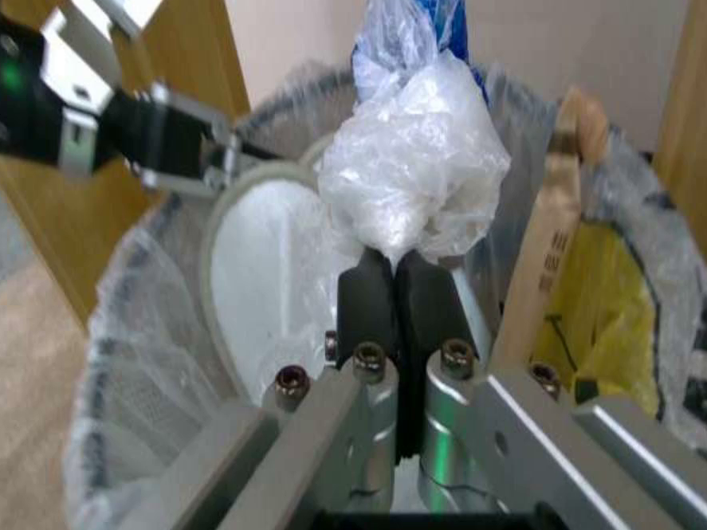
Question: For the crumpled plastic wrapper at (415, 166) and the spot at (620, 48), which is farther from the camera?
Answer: The spot at (620, 48)

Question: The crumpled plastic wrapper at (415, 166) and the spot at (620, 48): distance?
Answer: 68.8 cm

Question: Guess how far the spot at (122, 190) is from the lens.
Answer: 55.5 cm

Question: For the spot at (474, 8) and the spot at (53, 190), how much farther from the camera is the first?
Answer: 20.3 cm

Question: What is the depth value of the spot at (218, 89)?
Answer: 67.5 cm

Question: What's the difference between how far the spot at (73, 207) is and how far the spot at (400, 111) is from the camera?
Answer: 37.8 cm

